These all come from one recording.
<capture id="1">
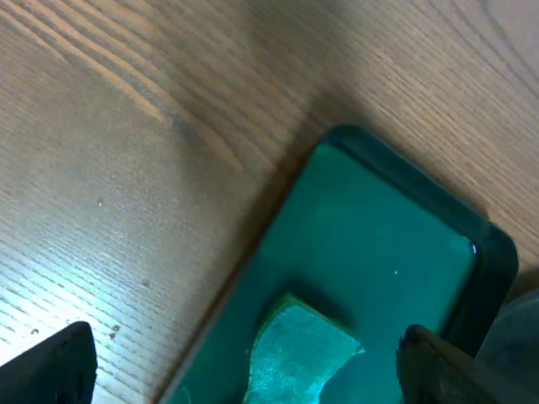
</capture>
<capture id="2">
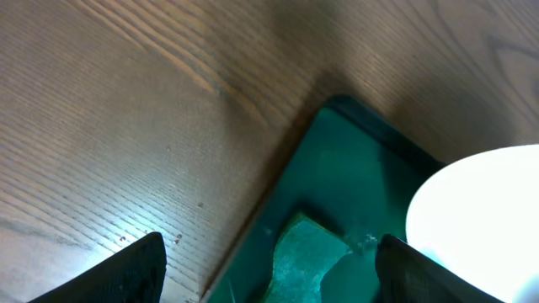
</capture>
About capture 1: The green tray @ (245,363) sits 28.0 centimeters from the camera.
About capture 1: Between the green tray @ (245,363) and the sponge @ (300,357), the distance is 4.2 centimeters.
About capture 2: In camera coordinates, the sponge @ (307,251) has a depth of 26.6 centimeters.
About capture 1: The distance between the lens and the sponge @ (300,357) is 26.7 centimeters.
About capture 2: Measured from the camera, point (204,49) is 27.5 centimeters away.
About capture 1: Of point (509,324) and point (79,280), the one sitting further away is point (509,324).
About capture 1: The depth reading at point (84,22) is 26.0 centimeters.
